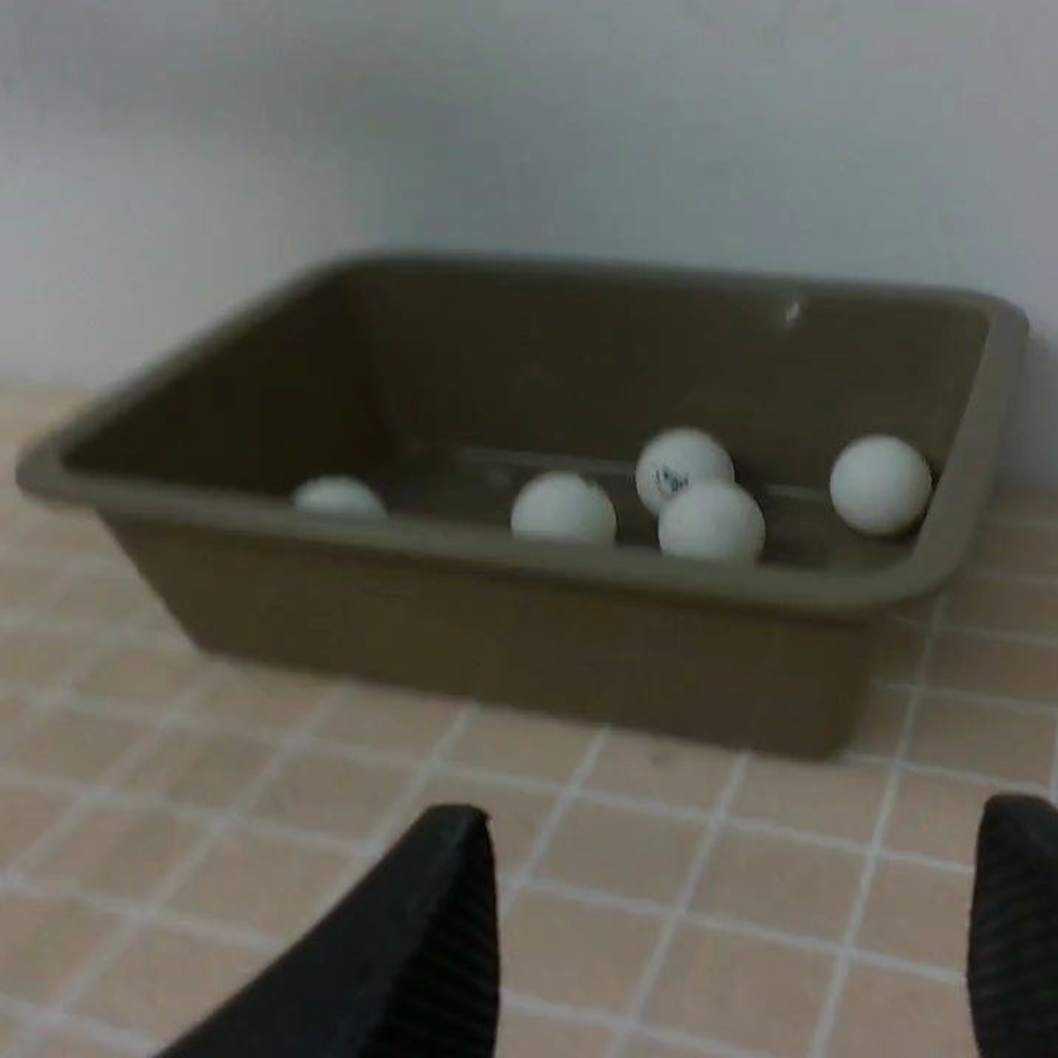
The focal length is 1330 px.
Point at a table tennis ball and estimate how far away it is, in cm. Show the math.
Position in the image: (877, 475)
Edge pixels: (858, 529), (902, 441)
Size in the image = √((902 − 858)² + (529 − 441)²) = 98 px
Actual size ≈ 3.9 cm
Depth = focal length × actual size / size in the image = 1330 × 3.9 / 98 = 52.9 cm
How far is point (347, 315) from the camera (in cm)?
58.2
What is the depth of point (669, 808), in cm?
42.2
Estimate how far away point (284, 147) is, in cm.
58.5
